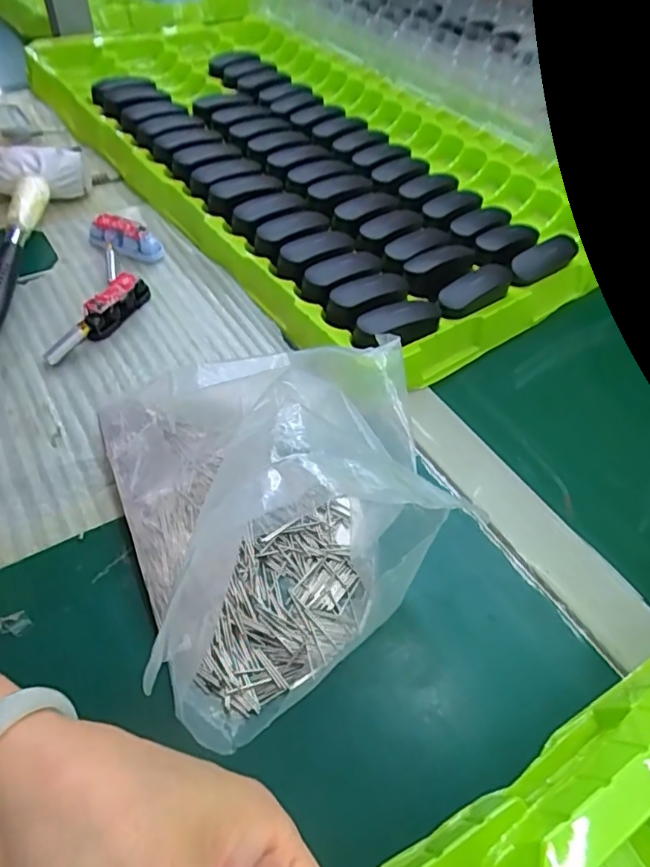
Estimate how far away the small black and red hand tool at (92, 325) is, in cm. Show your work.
Edges: (46, 364), (141, 278)
True span parallel to the image plane: about 8.7 cm
Span in the image = sqrt((141 - 46)^2 + (364 - 278)^2) = 128 px
Focal length: about 570 px
Distance = focal length * true span / span in the image = 570 * 8.7 / 128 = 38.7 cm
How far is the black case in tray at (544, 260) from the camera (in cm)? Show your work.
Edges: (512, 275), (577, 244)
True span parallel to the image plane: about 5.6 cm
Span in the image = sqrt((577 - 512)^2 + (275 - 244)^2) = 72 px
Distance = focal length * true span / span in the image = 570 * 5.6 / 72 = 44.3 cm
